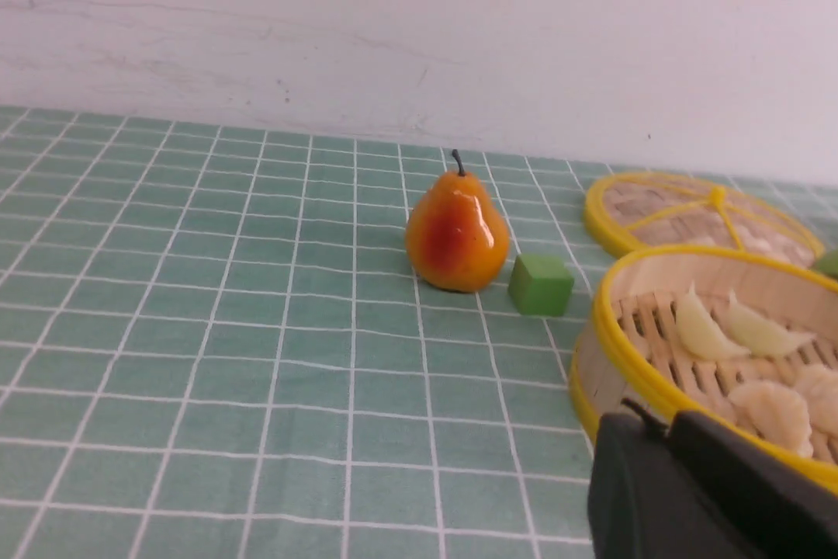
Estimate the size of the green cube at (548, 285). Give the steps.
Physical span ≈ 4.6 cm
Opposite edges: (509, 283), (572, 287)
Apparent span = √((572 - 509)² + (287 - 283)²) = 63 px
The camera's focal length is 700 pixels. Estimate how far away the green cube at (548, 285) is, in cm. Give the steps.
Depth = focal length · physical span / apparent span = 700 · 4.6 / 63 = 51.1 cm
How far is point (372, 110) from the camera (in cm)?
75.6
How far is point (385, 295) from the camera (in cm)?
51.9
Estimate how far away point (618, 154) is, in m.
0.788
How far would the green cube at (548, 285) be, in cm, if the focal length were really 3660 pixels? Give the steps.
Depth = focal length · physical span / apparent span = 3660 · 4.6 / 63 = 267.2 cm
